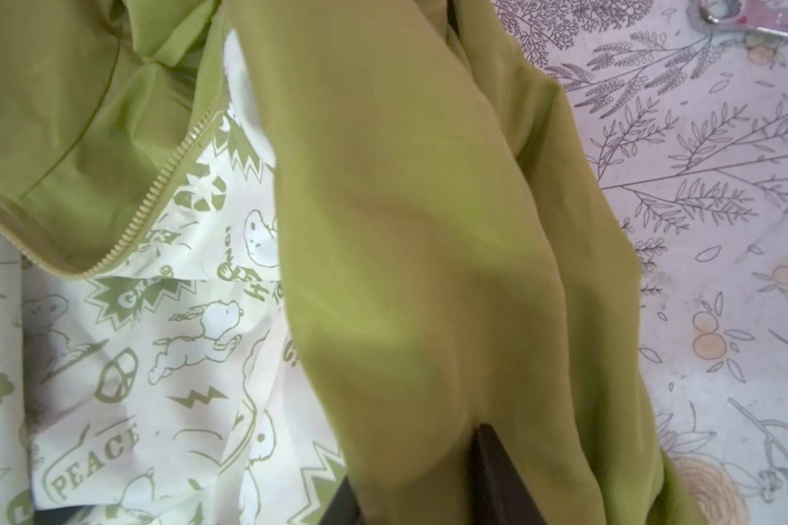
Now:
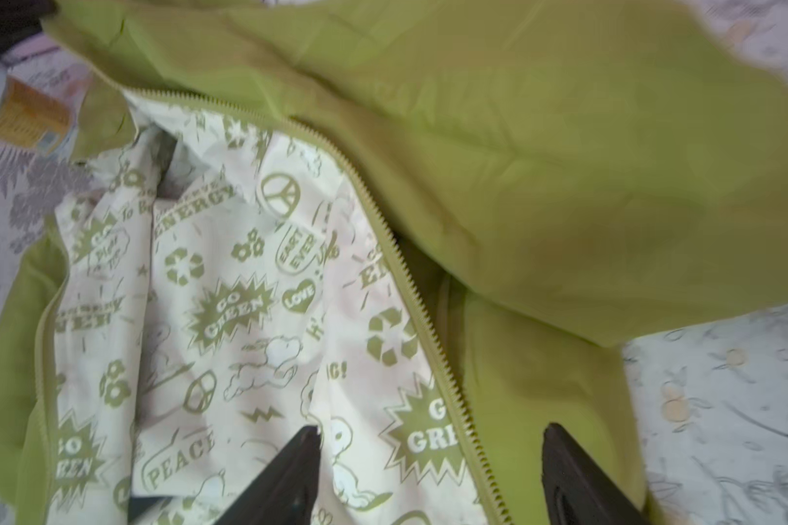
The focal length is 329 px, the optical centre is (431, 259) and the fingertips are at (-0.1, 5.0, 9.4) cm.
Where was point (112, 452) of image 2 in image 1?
out of view
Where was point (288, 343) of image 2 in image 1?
[227, 307]
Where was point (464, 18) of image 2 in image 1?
out of view
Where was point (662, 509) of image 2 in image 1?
[686, 471]
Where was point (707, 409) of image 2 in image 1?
[748, 342]
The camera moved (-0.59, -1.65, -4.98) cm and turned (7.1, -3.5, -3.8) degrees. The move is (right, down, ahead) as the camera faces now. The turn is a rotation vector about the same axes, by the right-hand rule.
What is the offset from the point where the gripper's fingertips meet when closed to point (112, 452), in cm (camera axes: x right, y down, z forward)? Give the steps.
In image 1: out of view, so can't triangulate
Depth ≈ 22.0 cm
Right of the camera ≈ -21.3 cm
Down from the camera ≈ 12.2 cm
Offset = (right, down, depth) - fingertips = (-21.3, 12.2, 22.0) - (-0.1, 5.0, 9.4) = (-21.2, 7.2, 12.6) cm
Between the fingers? no
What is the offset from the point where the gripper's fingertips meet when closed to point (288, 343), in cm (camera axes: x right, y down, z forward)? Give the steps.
In image 1: (227, 307)
Lens distortion: small
With the camera's turn undone = (227, 307) rotated by (-7.1, 3.5, 3.8) degrees = (246, 334)
Disparity in x = 246 - 288 = -42 px
Pixels from centre = 246 - 431 = -185 px
Depth = (focal length * move right - pixels from centre * move ahead) / disparity = (329 * (-0.59) - (-185) * (-4.98)) / (-42) = (-194.11 - 921.3) / (-42) = -1115.41 / (-42) = 26.6 cm
Right of the camera ≈ -11.6 cm
Down from the camera ≈ 6.4 cm
Offset = (right, down, depth) - fingertips = (-11.6, 6.4, 26.6) - (-0.1, 5.0, 9.4) = (-11.5, 1.4, 17.2) cm
Between the fingers? no
